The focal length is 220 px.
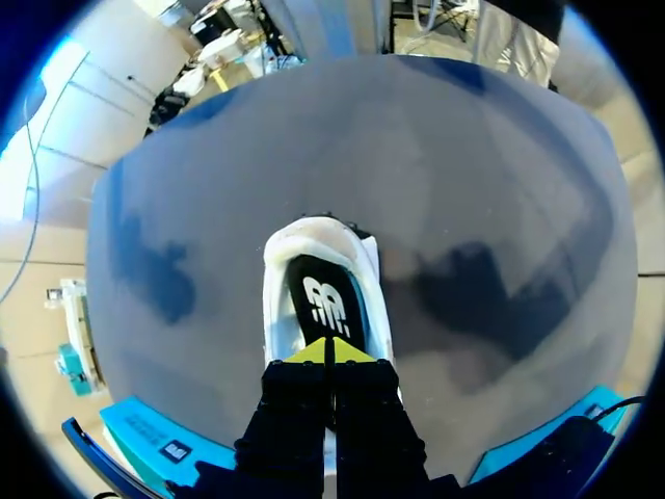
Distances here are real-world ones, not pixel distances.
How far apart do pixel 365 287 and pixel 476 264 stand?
0.502 feet

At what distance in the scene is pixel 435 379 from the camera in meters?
0.200

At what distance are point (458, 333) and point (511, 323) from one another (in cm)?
7.7

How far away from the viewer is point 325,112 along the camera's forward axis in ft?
0.802

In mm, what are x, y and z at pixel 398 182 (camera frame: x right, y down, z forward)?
(74, -78, 223)

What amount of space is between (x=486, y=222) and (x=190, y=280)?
0.386 metres

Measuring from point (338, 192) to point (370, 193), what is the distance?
1.38 inches

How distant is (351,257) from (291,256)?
3.6 cm

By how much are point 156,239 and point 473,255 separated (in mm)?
458

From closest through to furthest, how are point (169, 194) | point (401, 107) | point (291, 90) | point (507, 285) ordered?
point (507, 285)
point (401, 107)
point (291, 90)
point (169, 194)

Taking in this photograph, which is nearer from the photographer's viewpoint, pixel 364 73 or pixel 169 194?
pixel 364 73

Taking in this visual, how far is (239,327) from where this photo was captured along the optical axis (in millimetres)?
245

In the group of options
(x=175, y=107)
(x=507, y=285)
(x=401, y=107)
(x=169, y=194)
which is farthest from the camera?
(x=175, y=107)

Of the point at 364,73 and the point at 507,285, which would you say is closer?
the point at 507,285

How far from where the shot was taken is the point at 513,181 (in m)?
0.195

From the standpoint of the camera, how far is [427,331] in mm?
207

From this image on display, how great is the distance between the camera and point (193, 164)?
280 millimetres

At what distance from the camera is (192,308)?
26.1 cm

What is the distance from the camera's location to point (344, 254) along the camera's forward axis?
0.123 metres

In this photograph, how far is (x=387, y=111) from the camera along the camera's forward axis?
0.230m

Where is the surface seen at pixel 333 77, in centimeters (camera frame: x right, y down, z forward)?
(0.3, -26.2, 24.8)

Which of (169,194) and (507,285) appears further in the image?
(169,194)

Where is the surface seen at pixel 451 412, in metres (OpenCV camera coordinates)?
(0.151, 0.197, 0.191)
